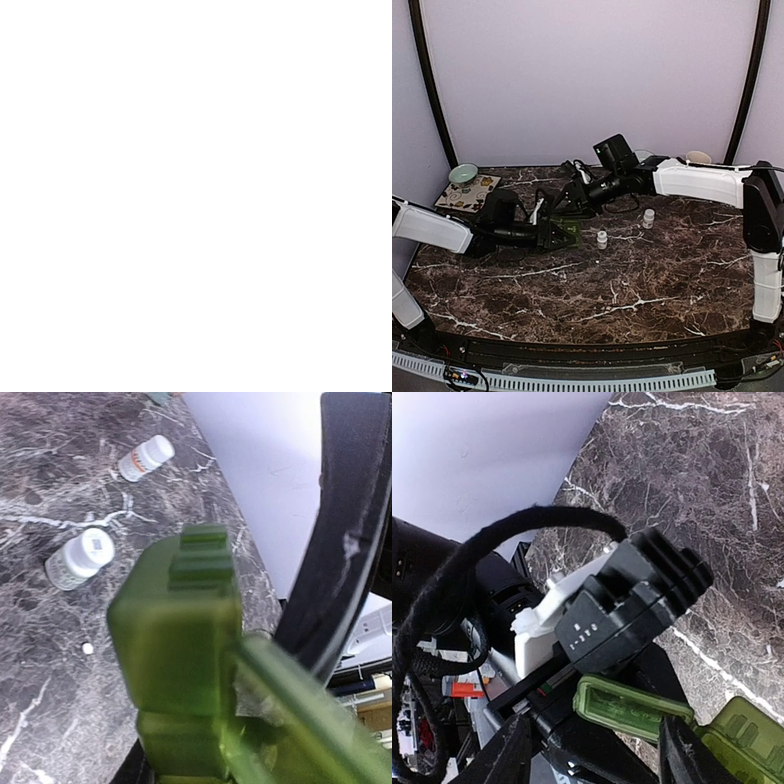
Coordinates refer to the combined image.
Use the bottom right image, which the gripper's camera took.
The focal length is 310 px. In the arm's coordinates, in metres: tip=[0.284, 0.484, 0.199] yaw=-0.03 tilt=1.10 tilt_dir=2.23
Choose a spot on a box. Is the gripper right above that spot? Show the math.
Box: pixel (753, 744)
Going straight down, the gripper lands at: (594, 729)
Gap right in the picture ≈ 0.044 m
Gap up in the picture ≈ -0.007 m
Picture right, in the arm's axes = (cos(yaw), sin(yaw)) = (cos(-0.03), sin(-0.03)) = (1.000, -0.030)
Picture up, in the arm's axes = (-sin(yaw), cos(yaw)) = (0.030, 1.000)
Move = gap right × picture right + gap up × picture up = 0.044 × (1.000, -0.030) + (-0.007) × (0.030, 1.000) = (0.044, -0.008) m
Goal = tip + move = (0.284, 0.484) + (0.044, -0.008) = (0.328, 0.476) m
Length of the move = √(0.044² + (-0.008)²) = 0.045 m
Lined up (within 0.02 m)? 0.045 ≥ 0.02, so no
